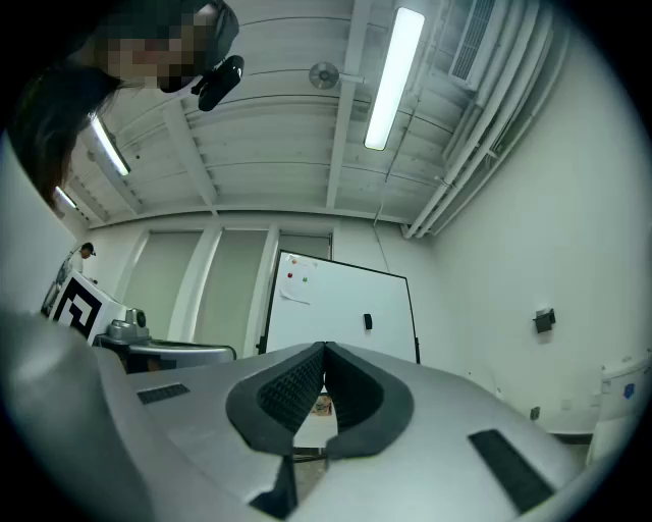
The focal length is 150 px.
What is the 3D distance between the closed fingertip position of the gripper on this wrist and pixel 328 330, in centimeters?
89.7

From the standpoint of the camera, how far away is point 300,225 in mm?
2081

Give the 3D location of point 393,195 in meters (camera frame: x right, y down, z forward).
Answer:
(0.912, -0.964, 1.935)

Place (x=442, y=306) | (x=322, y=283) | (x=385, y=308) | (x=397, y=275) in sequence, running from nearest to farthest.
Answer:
(x=322, y=283) → (x=385, y=308) → (x=397, y=275) → (x=442, y=306)

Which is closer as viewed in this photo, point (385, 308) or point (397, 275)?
point (385, 308)

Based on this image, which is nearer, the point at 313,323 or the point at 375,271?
the point at 313,323

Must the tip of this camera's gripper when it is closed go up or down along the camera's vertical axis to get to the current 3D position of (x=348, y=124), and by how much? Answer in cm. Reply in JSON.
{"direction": "up", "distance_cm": 141.9}

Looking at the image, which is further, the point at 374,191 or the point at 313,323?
the point at 374,191

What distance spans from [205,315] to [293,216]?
1.711m

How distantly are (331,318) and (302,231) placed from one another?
152.1cm

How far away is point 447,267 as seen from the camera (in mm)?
1812

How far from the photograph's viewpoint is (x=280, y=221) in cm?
201.6

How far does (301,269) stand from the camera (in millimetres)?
1037

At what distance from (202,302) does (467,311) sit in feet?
10.442

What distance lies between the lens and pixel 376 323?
108.2 centimetres

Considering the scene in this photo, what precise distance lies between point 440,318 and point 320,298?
166.1 centimetres

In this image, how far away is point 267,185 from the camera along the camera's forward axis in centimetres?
179.9

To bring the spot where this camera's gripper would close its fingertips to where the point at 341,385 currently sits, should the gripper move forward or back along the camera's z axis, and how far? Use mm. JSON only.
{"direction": "back", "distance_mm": 21}

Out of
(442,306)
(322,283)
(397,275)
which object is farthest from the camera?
(442,306)

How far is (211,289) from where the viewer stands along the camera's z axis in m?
1.638

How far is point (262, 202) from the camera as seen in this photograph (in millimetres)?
1892

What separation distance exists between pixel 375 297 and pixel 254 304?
119.5 centimetres

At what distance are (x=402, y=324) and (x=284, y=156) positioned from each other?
207.0cm

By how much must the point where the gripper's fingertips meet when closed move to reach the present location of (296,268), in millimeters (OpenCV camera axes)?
(-203, -25, 919)

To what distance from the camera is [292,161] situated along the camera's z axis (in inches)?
60.70

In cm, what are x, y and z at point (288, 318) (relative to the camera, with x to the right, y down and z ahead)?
(-23.2, 32.0, 86.8)

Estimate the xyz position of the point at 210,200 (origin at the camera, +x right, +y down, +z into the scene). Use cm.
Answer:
(-161.8, -88.5, 172.1)
